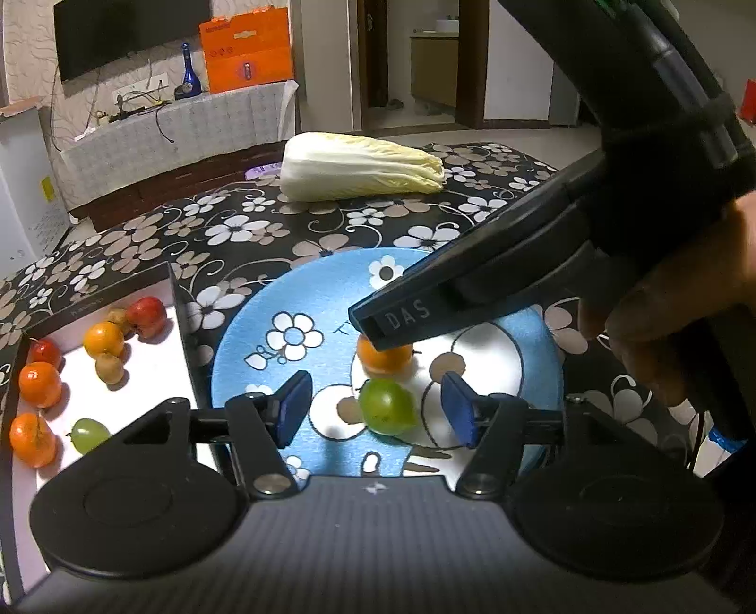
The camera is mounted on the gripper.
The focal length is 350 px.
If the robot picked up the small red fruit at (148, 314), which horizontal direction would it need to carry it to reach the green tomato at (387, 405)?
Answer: right
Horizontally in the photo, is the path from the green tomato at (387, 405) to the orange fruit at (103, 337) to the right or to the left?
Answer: left
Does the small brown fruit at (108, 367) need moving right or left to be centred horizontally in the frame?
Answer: right
